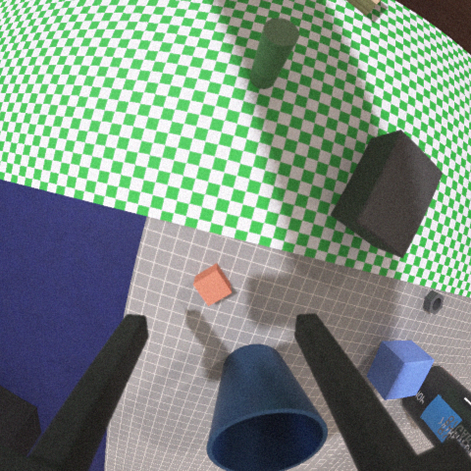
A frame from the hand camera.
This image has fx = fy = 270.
Q1. What left-right and up-down translation of the end effector aligns it with the cube @ [398, 369], leaving depth alone in centimeters?
A1. right by 14.4 cm, down by 7.4 cm

Q2. Can you tell me how I should move the hand, sideways, vertically and forward or back, to get to the cylinder @ [273, 51] in centimeters?
A2. right by 2.6 cm, up by 13.5 cm, forward by 1.5 cm

Q3. How much should the end effector move right or left, up or down, and forward or back to get to the cube @ [212, 285] in centimeters?
A3. left by 0.6 cm, up by 0.2 cm, forward by 5.3 cm

Q4. What lateral correction lines the TCP up with the block @ [389, 192] in centimeters?
A4. right by 10.0 cm

